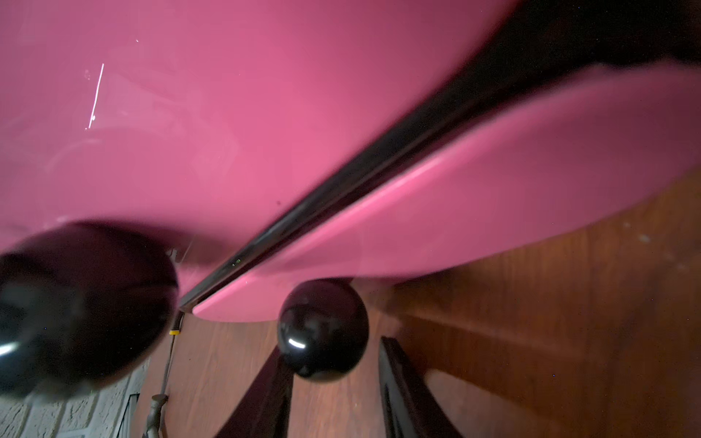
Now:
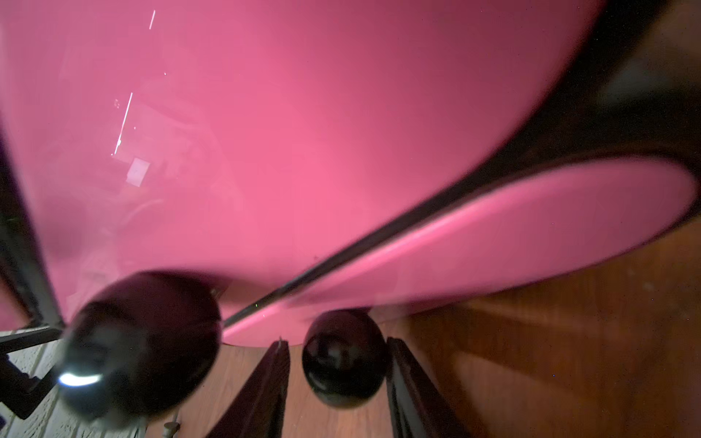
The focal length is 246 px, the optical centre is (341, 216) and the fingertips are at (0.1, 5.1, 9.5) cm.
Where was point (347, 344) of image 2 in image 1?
[326, 315]
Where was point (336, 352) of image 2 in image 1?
[314, 324]
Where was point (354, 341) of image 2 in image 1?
[334, 312]
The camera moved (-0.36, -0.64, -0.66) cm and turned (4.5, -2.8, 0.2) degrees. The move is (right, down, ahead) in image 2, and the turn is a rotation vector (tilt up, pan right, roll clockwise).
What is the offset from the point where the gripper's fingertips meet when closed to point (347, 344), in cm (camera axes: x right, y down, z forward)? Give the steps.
Same point in image 1: (326, 315)
Lens distortion: small, but non-square pixels can throw off triangulation
Depth by eye ≈ 7.9 cm
Right of the camera ≈ 0.2 cm
Down from the camera ≈ 3.8 cm
Offset = (right, down, depth) − fingertips = (0.2, 3.8, 7.9) − (0.1, 5.1, 9.5) = (0.1, -1.3, -1.6) cm
Would closing now pinch that exact spot? no
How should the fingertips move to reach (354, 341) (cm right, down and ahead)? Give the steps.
Same point in image 1: (334, 312)
Lens distortion: small, but non-square pixels can throw off triangulation
Depth by eye ≈ 8.0 cm
Right of the camera ≈ 0.4 cm
Down from the camera ≈ 3.8 cm
Offset = (right, down, depth) − fingertips = (0.4, 3.8, 8.0) − (0.1, 5.1, 9.5) = (0.3, -1.3, -1.5) cm
Would closing now pinch that exact spot? no
